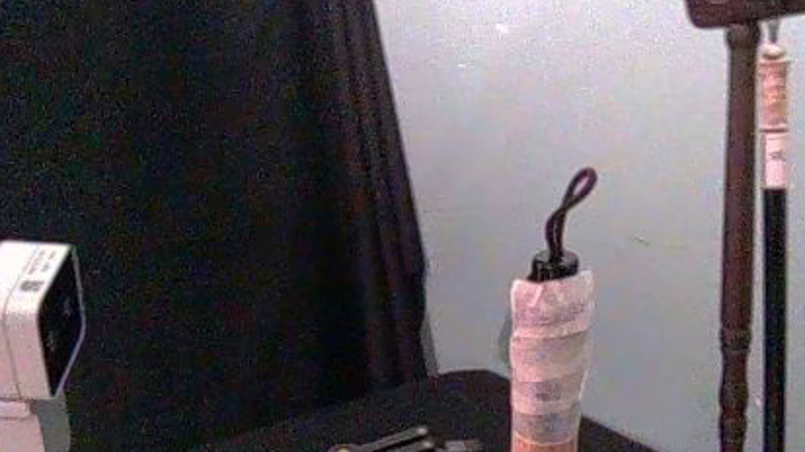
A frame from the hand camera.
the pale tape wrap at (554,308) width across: 1.2 centimetres
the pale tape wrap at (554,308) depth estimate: 11.6 centimetres
